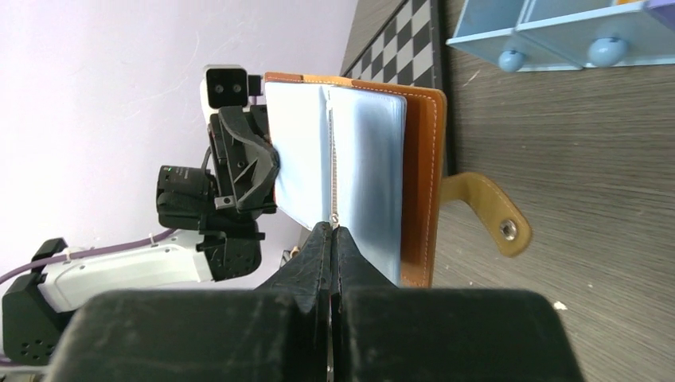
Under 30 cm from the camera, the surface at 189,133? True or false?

False.

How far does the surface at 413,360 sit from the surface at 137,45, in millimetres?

818 mm.

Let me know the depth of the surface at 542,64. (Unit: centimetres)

27.7 cm.

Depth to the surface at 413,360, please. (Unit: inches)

1.2 in.

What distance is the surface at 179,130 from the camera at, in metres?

0.730 m.

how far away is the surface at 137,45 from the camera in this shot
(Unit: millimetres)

672 mm.

